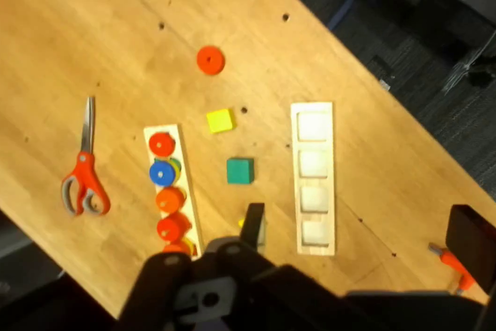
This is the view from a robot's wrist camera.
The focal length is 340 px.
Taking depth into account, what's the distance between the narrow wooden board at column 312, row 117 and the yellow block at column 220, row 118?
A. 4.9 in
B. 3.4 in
A
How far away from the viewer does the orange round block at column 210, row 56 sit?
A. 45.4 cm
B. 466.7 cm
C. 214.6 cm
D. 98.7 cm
A
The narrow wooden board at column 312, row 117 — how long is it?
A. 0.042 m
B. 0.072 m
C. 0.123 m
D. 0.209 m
D
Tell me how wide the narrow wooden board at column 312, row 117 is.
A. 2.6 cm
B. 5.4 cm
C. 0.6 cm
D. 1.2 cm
B
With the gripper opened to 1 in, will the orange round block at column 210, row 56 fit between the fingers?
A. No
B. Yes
A
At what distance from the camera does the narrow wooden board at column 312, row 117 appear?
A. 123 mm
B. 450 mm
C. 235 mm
B
